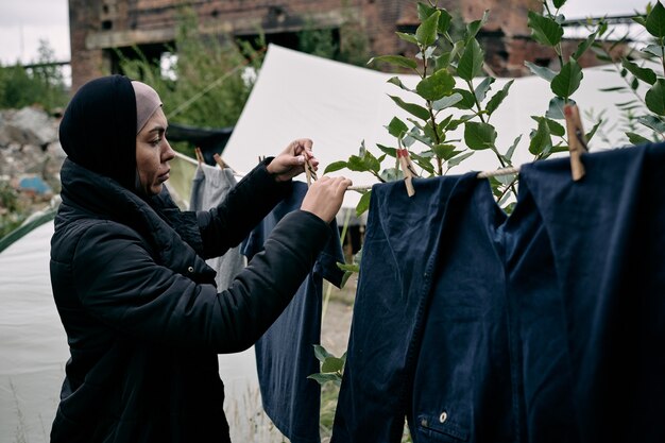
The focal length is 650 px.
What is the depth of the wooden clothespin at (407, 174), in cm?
124.9
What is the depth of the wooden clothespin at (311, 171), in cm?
173.0
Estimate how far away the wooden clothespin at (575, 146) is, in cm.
90.9
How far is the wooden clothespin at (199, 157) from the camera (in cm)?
259.8
